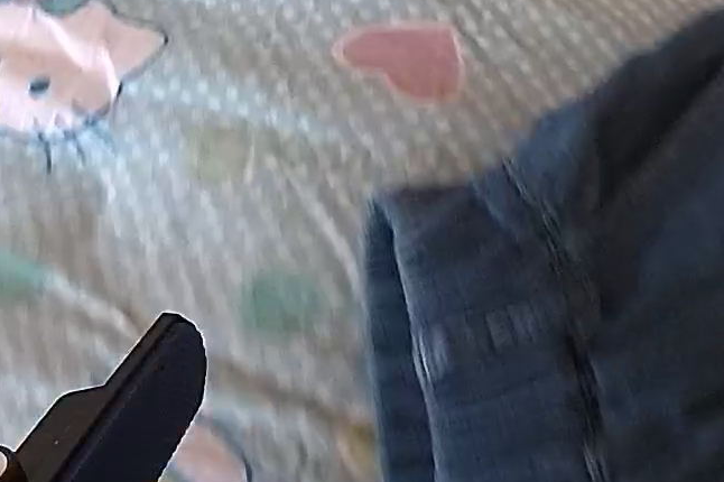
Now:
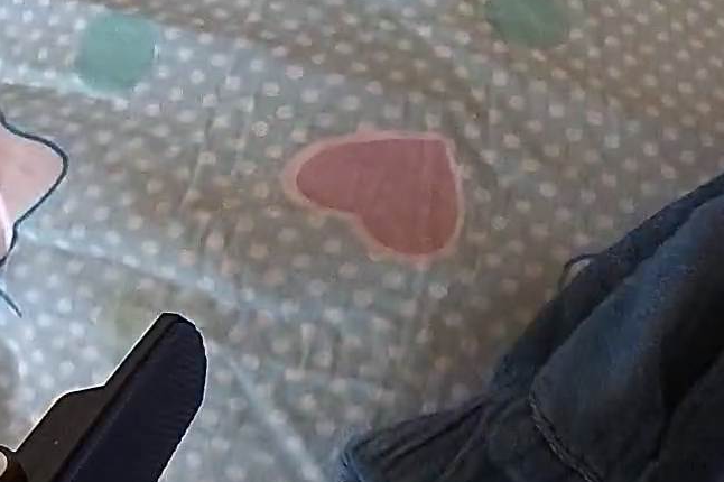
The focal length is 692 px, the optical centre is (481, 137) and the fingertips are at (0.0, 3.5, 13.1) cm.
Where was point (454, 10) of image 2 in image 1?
out of view
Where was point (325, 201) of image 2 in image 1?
[363, 64]
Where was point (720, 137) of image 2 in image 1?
[656, 39]
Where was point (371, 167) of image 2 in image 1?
[398, 44]
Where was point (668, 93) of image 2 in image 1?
[618, 8]
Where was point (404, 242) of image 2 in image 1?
[419, 91]
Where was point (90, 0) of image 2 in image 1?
out of view
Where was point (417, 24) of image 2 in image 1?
out of view
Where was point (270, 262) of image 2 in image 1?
[321, 103]
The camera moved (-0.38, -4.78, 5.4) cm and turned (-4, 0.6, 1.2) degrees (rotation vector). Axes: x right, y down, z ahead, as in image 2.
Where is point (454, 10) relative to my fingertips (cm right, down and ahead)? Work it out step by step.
Match in image 1: out of view, so can't triangulate
Estimated depth ≈ 16.9 cm
Right of the camera = (x − centre x) × depth / focal length = (454 − 481) × 16.9 / 692 = -0.7 cm
Down from the camera = (y − centre y) × depth / focal length = (10 − 137) × 16.9 / 692 = -3.1 cm
From the fingertips = (right, down, depth) − fingertips = (-0.7, -3.1, 16.9) − (0.0, 3.5, 13.1) = (-0.7, -6.6, 3.8) cm
If I closed now, would that point be between the fingertips? no
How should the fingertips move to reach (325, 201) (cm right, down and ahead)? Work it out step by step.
Match in image 1: (363, 64)
Lens distortion: small
Corrected for the turn = (363, 64) rotated by (4, -0.6, -1.2) degrees = (352, 17)
Parallax in y = 17 − 201 = -184 px
Pixels from centre = 17 − 137 = -120 px
Depth = (focal length × move down − pixels from centre × move ahead) / parallax = (692 × (-4.78) − (-120) × 5.4) / (-184) = (-3307.76 − (-648)) / (-184) = -2659.76 / (-184) = 14.5 cm
Right of the camera = (x − centre x) × depth / focal length = (325 − 481) × 14.5 / 692 = -3.3 cm
Down from the camera = (y − centre y) × depth / focal length = (201 − 137) × 14.5 / 692 = 1.3 cm
From the fingertips = (right, down, depth) − fingertips = (-3.3, 1.3, 14.5) − (0.0, 3.5, 13.1) = (-3.3, -2.2, 1.4) cm
If I closed now, would that point be between the fingertips? no
